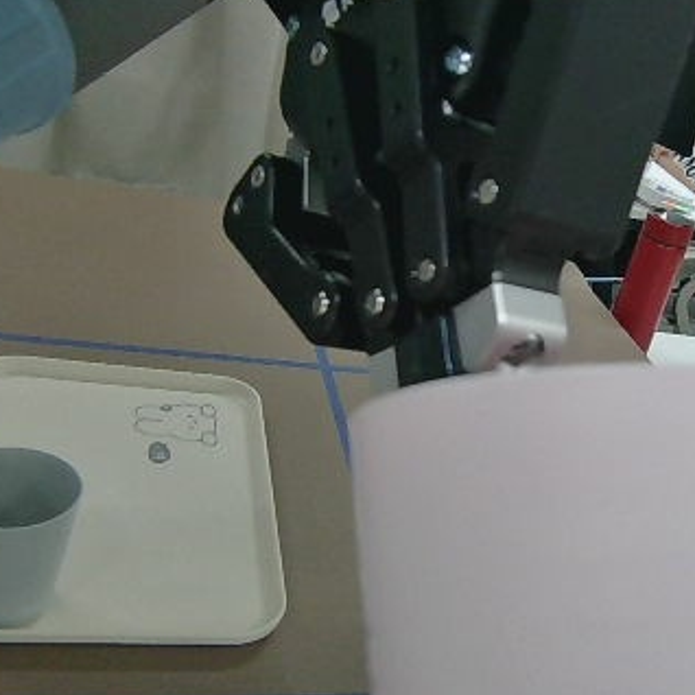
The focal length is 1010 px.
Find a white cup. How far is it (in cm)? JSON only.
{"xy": [3, 499], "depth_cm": 59.6}
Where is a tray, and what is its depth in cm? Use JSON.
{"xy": [173, 560], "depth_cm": 67.2}
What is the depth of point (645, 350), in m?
1.350
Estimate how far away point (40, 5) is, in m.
0.275
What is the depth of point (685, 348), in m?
1.503
